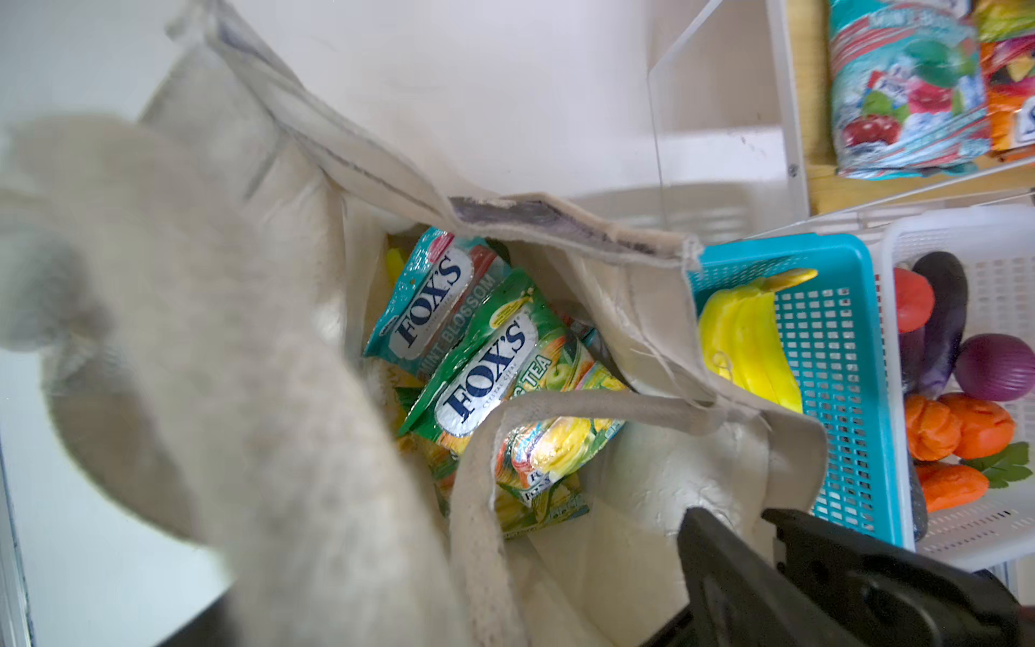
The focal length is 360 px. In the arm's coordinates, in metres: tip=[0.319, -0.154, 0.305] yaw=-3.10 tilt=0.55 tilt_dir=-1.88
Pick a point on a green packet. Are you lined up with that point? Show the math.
Green packet: at (491, 365)
Where the gripper would land: (466, 416)
Offset right in the picture: about 0.015 m
Offset up in the picture: about 0.032 m
Picture right, in the arm's axes = (cos(yaw), sin(yaw)) = (cos(-3.10), sin(-3.10)) = (-0.999, -0.042)
Picture up, in the arm's axes = (-sin(yaw), cos(yaw)) = (0.042, -0.999)
Move = offset right * picture right + offset up * picture up = 0.015 * (-0.999, -0.042) + 0.032 * (0.042, -0.999) = (-0.014, -0.033) m
Target = tip + move = (0.319, -0.154) + (-0.014, -0.033) = (0.305, -0.187) m
Distance to move = sqrt((-0.014)^2 + (-0.033)^2) = 0.036 m
Lined up (within 0.02 m)? 0.036 >= 0.02, so no
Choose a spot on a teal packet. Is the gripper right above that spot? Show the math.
Teal packet: at (432, 292)
Where the gripper would land: (466, 416)
Offset right in the picture: about -0.024 m
Offset up in the picture: about 0.084 m
Picture right, in the arm's axes = (cos(yaw), sin(yaw)) = (cos(-3.10), sin(-3.10)) = (-0.999, -0.042)
Picture up, in the arm's axes = (-sin(yaw), cos(yaw)) = (0.042, -0.999)
Move = offset right * picture right + offset up * picture up = -0.024 * (-0.999, -0.042) + 0.084 * (0.042, -0.999) = (0.028, -0.083) m
Target = tip + move = (0.319, -0.154) + (0.028, -0.083) = (0.347, -0.237) m
Distance to move = sqrt(0.028^2 + (-0.083)^2) = 0.088 m
Lined up (within 0.02 m)? 0.088 >= 0.02, so no
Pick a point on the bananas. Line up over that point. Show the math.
Bananas: at (745, 335)
Where the gripper would land: (466, 416)
Offset right in the picture: about 0.315 m
Offset up in the picture: about 0.052 m
Picture right, in the arm's axes = (cos(yaw), sin(yaw)) = (cos(-3.10), sin(-3.10)) = (-0.999, -0.042)
Picture up, in the arm's axes = (-sin(yaw), cos(yaw)) = (0.042, -0.999)
Move = offset right * picture right + offset up * picture up = 0.315 * (-0.999, -0.042) + 0.052 * (0.042, -0.999) = (-0.313, -0.065) m
Target = tip + move = (0.319, -0.154) + (-0.313, -0.065) = (0.006, -0.219) m
Distance to move = sqrt((-0.313)^2 + (-0.065)^2) = 0.320 m
Lined up already (within 0.02 m)? 0.320 >= 0.02, so no
